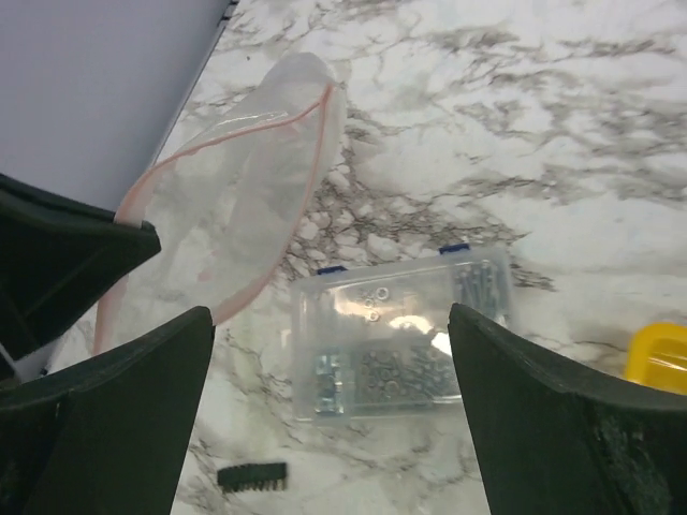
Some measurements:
How far is the spot at pixel column 169, row 341 to the spot at pixel column 52, row 473?
[A] 140 mm
[B] 47 mm
[C] 242 mm
[D] 81 mm
B
Camera-to-spot at pixel column 178, row 452 range?
[A] 118 mm
[B] 72 mm
[C] 195 mm
A
closer one? the spot at pixel column 52, row 473 / the spot at pixel column 336, row 359
[A] the spot at pixel column 52, row 473
[B] the spot at pixel column 336, row 359
A
I'd like the distance from the camera to the spot at pixel column 126, row 89.
[A] 190 mm
[B] 338 mm
[C] 107 mm
[D] 600 mm
D
